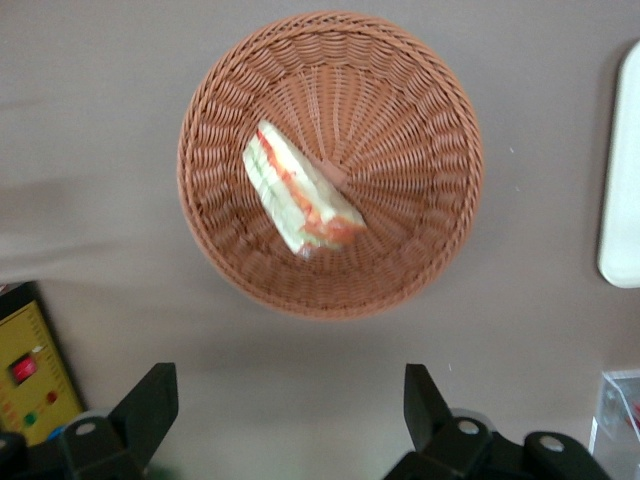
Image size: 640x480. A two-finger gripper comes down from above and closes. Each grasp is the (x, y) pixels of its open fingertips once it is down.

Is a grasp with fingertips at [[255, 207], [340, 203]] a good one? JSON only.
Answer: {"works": false, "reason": "slips"}

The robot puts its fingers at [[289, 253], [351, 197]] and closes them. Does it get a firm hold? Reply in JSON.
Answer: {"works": true}

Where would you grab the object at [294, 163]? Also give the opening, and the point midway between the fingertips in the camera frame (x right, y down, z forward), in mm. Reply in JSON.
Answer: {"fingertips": [[266, 231], [330, 177]], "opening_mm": 74, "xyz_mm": [-22, -34, 334]}

